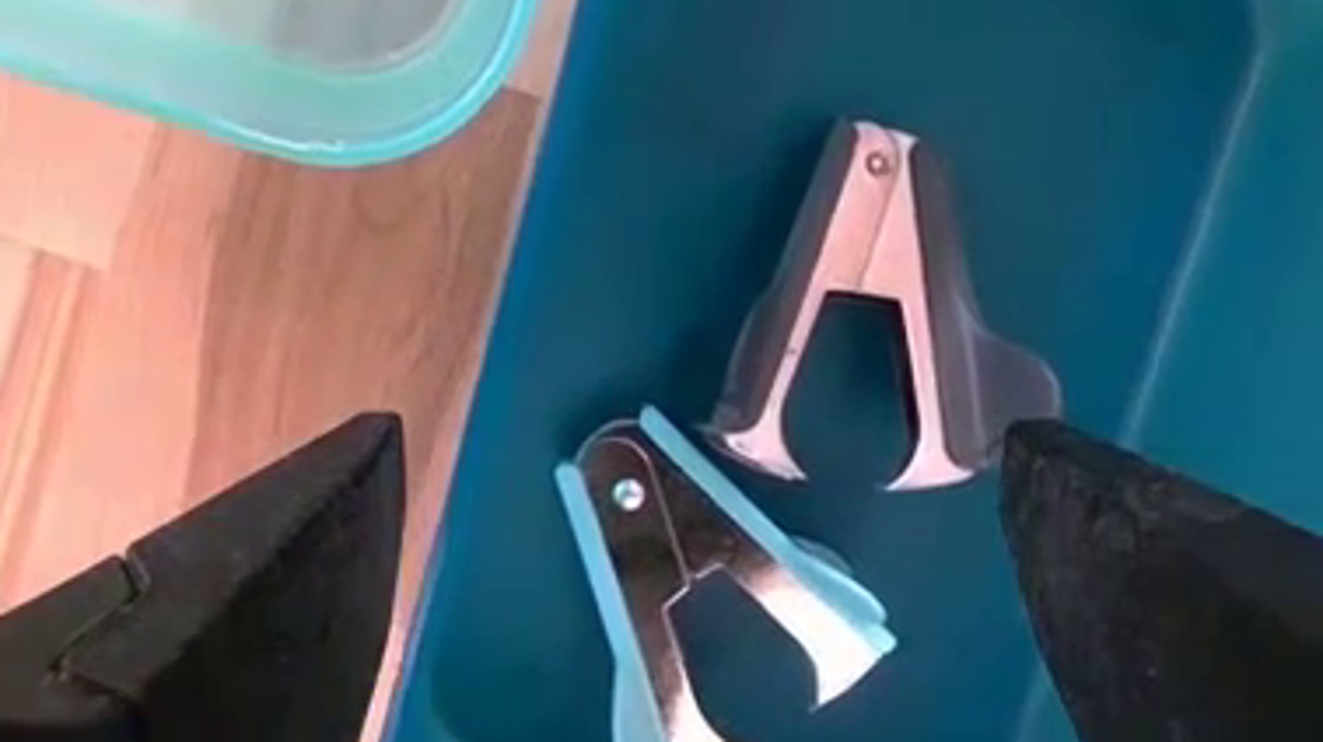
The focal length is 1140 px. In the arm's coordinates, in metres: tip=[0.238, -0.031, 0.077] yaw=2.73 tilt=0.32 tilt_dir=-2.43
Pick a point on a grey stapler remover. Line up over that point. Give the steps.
Grey stapler remover: at (887, 236)
Where the gripper would land: (600, 379)
Gap right in the picture ≈ 0.041 m
Gap up in the picture ≈ 0.023 m
Picture right, in the arm's axes = (cos(yaw), sin(yaw)) = (cos(2.73), sin(2.73)) = (-0.916, 0.400)
Picture up, in the arm's axes = (-sin(yaw), cos(yaw)) = (-0.400, -0.916)
Move = gap right * picture right + gap up * picture up = 0.041 * (-0.916, 0.400) + 0.023 * (-0.400, -0.916) = (-0.047, -0.005) m
Target = tip + move = (0.238, -0.031) + (-0.047, -0.005) = (0.191, -0.036) m
Distance to move = sqrt((-0.047)^2 + (-0.005)^2) = 0.047 m
Lined up before moving (within 0.02 m)? 0.047 >= 0.02, so no
